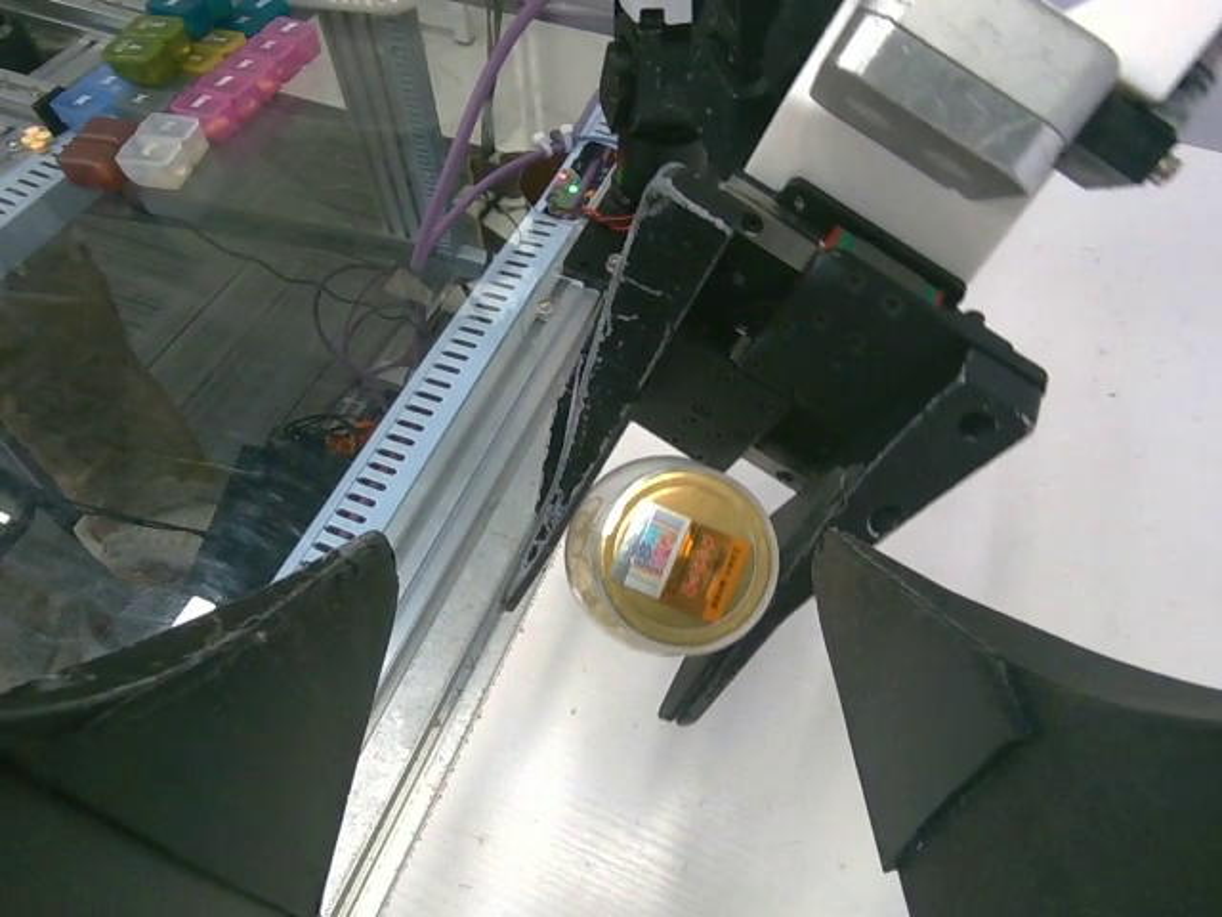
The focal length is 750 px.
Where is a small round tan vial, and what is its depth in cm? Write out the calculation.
Position in the image: (673, 554)
Opposite edges: (585, 498), (761, 616)
Apparent span = sqrt((761 - 585)^2 + (616 - 498)^2) = 212 px
Real span: about 4.6 cm
Distance from the camera = focal length * real span / apparent span = 750 * 4.6 / 212 = 16.3 cm
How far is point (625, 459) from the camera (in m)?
0.42
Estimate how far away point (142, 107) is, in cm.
55.4
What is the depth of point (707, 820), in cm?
32.1
